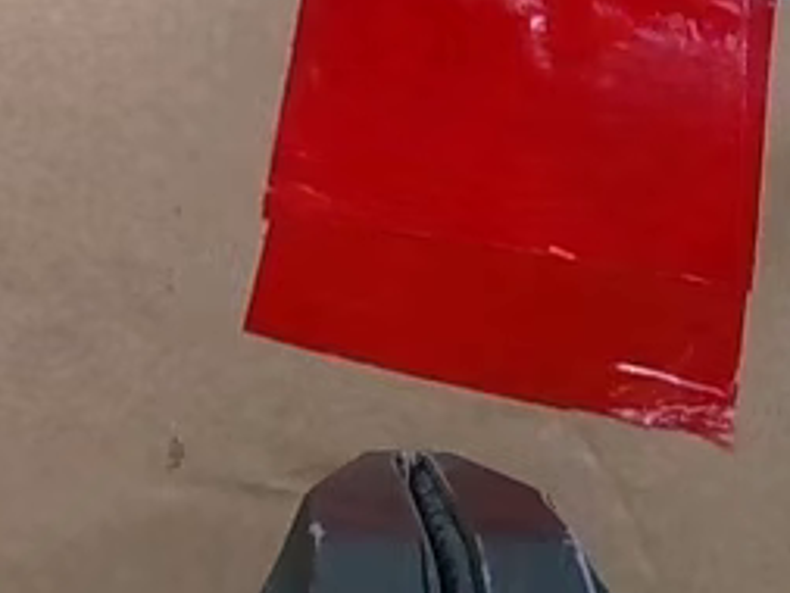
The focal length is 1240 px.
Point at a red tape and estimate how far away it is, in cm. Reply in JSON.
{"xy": [516, 157], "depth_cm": 11.4}
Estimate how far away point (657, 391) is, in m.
0.107
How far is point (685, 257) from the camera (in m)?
0.111
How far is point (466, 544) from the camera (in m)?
0.077
